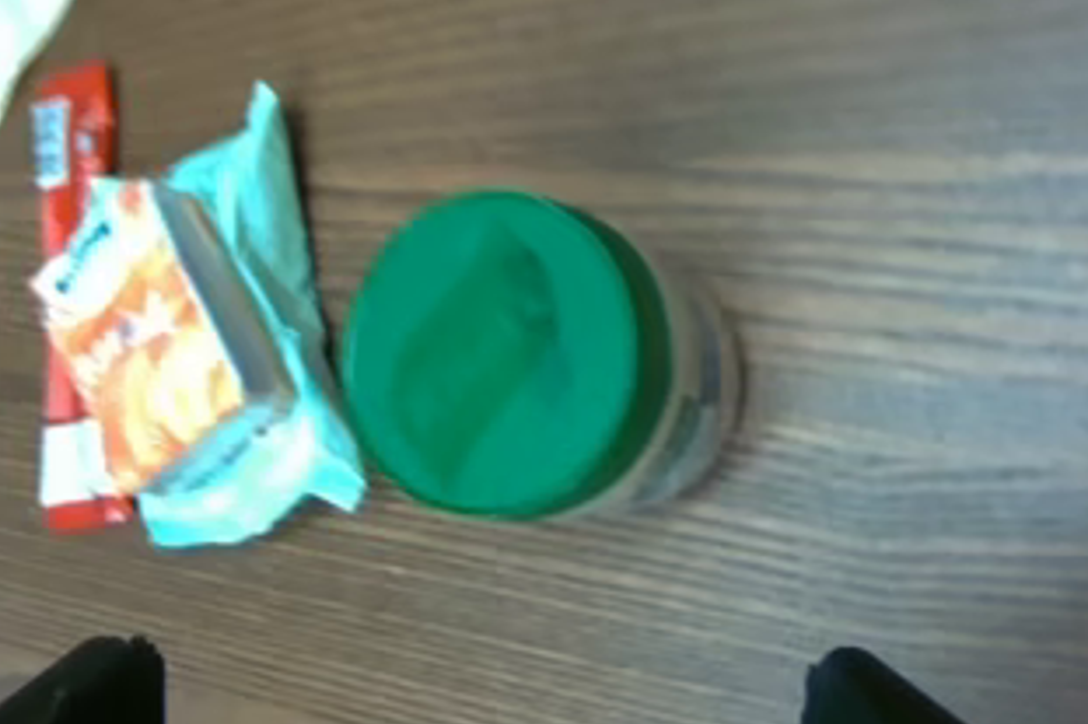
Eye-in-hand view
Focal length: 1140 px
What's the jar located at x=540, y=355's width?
Roughly 6.2 cm.
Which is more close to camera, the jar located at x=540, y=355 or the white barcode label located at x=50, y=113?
Pretty sure it's the jar.
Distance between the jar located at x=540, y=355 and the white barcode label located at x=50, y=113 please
About 25.2 cm, straight-line.
